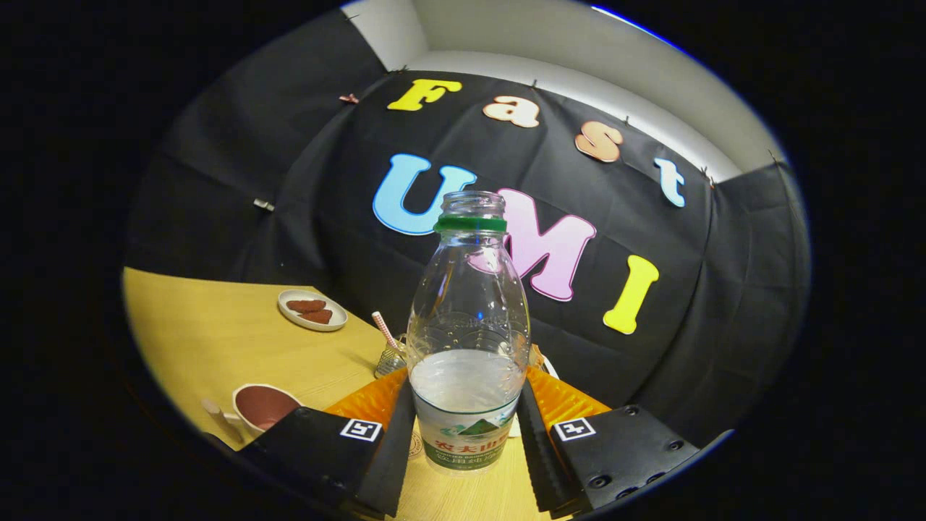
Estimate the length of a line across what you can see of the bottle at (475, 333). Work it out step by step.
Real size ≈ 5.6 cm
Opposite edges: (406, 333), (529, 333)
Apparent size = 529 - 406 = 123 px
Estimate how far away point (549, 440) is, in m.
0.063
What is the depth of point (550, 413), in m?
0.082
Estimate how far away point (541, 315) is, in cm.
66.3
